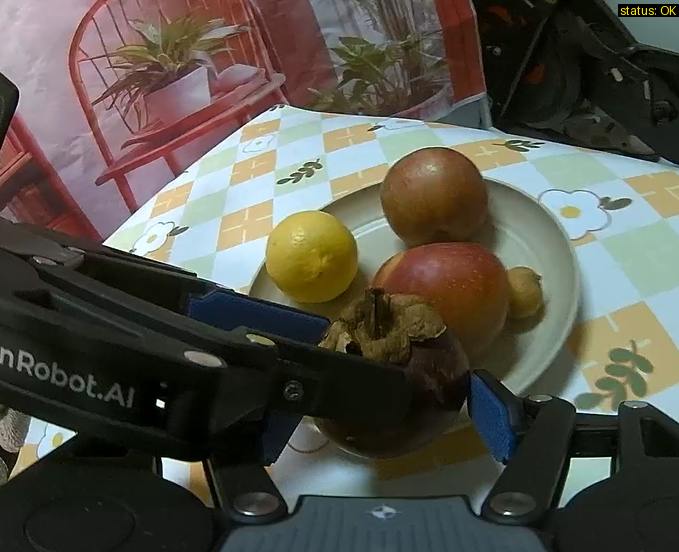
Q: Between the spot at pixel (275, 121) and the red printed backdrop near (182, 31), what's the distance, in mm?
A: approx. 398 millimeters
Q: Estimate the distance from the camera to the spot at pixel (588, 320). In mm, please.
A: approx. 204 millimeters
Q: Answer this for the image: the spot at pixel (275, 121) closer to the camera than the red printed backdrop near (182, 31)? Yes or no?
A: yes
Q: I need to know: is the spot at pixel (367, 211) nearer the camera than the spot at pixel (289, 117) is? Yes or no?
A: yes
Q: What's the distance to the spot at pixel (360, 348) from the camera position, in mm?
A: approx. 128 millimeters
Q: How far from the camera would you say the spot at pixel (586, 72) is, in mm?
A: approx. 819 millimeters
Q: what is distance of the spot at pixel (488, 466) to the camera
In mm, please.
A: approx. 173 millimeters
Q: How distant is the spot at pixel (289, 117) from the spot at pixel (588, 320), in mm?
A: approx. 455 millimeters
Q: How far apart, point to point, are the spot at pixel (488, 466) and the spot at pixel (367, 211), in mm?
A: approx. 192 millimeters
